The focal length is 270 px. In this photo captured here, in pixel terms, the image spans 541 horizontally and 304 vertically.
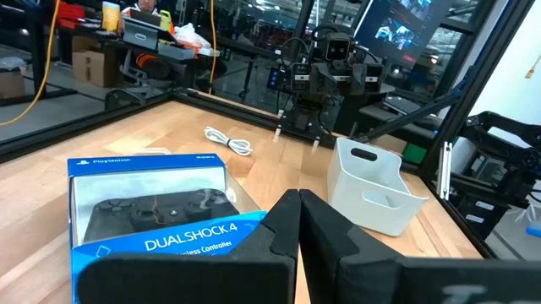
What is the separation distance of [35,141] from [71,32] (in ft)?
7.20

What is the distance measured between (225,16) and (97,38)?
1.80 m

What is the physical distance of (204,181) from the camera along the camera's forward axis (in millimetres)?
337

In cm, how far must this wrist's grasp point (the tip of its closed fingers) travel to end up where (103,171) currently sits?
25.1

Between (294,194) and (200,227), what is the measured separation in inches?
6.58

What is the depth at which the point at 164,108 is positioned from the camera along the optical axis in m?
0.69

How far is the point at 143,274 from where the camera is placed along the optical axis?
3.5 centimetres

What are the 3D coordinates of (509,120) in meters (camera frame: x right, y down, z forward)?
(0.632, -0.093, 0.723)

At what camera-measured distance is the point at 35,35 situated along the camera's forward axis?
2.20m

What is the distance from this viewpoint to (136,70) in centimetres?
317.0

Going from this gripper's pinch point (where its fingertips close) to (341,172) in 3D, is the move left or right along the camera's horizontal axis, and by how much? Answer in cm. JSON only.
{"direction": "right", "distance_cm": 9.5}

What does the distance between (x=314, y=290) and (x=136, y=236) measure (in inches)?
7.10

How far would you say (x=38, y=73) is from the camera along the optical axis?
2.54 m

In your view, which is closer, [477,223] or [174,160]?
[174,160]

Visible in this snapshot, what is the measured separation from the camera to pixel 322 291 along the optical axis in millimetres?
71

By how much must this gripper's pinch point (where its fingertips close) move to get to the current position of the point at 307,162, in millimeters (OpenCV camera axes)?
(68, -2, 510)

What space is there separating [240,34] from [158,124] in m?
3.28

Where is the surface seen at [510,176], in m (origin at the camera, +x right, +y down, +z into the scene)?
(0.638, 0.059, 0.725)

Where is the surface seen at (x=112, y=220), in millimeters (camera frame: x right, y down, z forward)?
(-146, 60, 246)

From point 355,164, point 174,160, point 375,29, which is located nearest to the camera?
point 174,160

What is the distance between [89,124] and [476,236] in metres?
0.73

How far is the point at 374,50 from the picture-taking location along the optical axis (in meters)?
1.08

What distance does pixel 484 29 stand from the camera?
3030mm

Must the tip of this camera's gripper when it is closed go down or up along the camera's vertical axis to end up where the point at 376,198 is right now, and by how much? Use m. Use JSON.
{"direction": "down", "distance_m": 0.047}

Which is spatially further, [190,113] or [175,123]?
[190,113]

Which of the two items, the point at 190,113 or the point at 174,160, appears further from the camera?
the point at 190,113

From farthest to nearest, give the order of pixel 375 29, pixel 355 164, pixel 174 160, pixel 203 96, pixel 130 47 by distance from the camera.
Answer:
pixel 130 47 → pixel 375 29 → pixel 203 96 → pixel 355 164 → pixel 174 160
